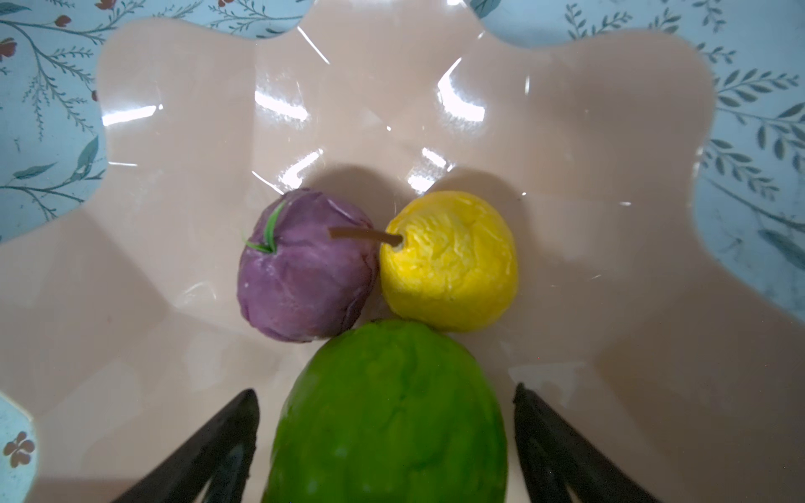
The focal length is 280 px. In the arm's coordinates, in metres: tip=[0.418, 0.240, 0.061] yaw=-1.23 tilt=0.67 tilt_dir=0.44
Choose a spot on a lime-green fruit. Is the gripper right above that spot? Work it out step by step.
Lime-green fruit: pixel (392, 414)
Spot straight below the gripper: (384, 406)
Error right in the picture ≈ 0.004 m
Error up in the picture ≈ 0.006 m (as if seen from straight overhead; perspective puts the point's pixel below the landing spot)
Picture right, in the arm's axes = (cos(yaw), sin(yaw)) = (cos(-1.23), sin(-1.23)) = (0.334, -0.942)
Picture up, in the arm's axes = (-sin(yaw), cos(yaw)) = (0.942, 0.334)
Move = error right · picture right + error up · picture up = 0.004 · (0.334, -0.942) + 0.006 · (0.942, 0.334) = (0.007, -0.002) m
Target = tip + move = (0.418, 0.240) + (0.007, -0.002) = (0.425, 0.238) m
Distance to move = √(0.007² + (-0.002)²) = 0.007 m
Lined up (within 0.02 m)? 0.007 < 0.02, so yes
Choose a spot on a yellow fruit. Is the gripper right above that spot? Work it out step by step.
Yellow fruit: pixel (451, 261)
Spot straight below the gripper: (384, 406)
Error right in the picture ≈ 0.022 m
Error up in the picture ≈ 0.043 m
Picture right, in the arm's axes = (cos(yaw), sin(yaw)) = (cos(-1.23), sin(-1.23)) = (0.334, -0.942)
Picture up, in the arm's axes = (-sin(yaw), cos(yaw)) = (0.942, 0.334)
Move = error right · picture right + error up · picture up = 0.022 · (0.334, -0.942) + 0.043 · (0.942, 0.334) = (0.048, -0.006) m
Target = tip + move = (0.418, 0.240) + (0.048, -0.006) = (0.466, 0.234) m
Distance to move = √(0.048² + (-0.006)²) = 0.048 m
Lined up (within 0.02 m)? 0.048 ≥ 0.02, so no
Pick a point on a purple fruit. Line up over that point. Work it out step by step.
Purple fruit: pixel (305, 265)
Spot straight below the gripper: (384, 406)
Error right in the picture ≈ -0.025 m
Error up in the picture ≈ 0.043 m
Picture right, in the arm's axes = (cos(yaw), sin(yaw)) = (cos(-1.23), sin(-1.23)) = (0.334, -0.942)
Picture up, in the arm's axes = (-sin(yaw), cos(yaw)) = (0.942, 0.334)
Move = error right · picture right + error up · picture up = -0.025 · (0.334, -0.942) + 0.043 · (0.942, 0.334) = (0.032, 0.038) m
Target = tip + move = (0.418, 0.240) + (0.032, 0.038) = (0.450, 0.278) m
Distance to move = √(0.032² + 0.038²) = 0.050 m
Lined up already (within 0.02 m)? 0.050 ≥ 0.02, so no
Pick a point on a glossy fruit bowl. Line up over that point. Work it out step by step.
Glossy fruit bowl: pixel (392, 109)
Spot straight below the gripper: (384, 406)
Error right in the picture ≈ 0.003 m
Error up in the picture ≈ 0.110 m
Picture right, in the arm's axes = (cos(yaw), sin(yaw)) = (cos(-1.23), sin(-1.23)) = (0.334, -0.942)
Picture up, in the arm's axes = (-sin(yaw), cos(yaw)) = (0.942, 0.334)
Move = error right · picture right + error up · picture up = 0.003 · (0.334, -0.942) + 0.110 · (0.942, 0.334) = (0.105, 0.034) m
Target = tip + move = (0.418, 0.240) + (0.105, 0.034) = (0.523, 0.274) m
Distance to move = √(0.105² + 0.034²) = 0.110 m
Lined up already (within 0.02 m)? 0.110 ≥ 0.02, so no
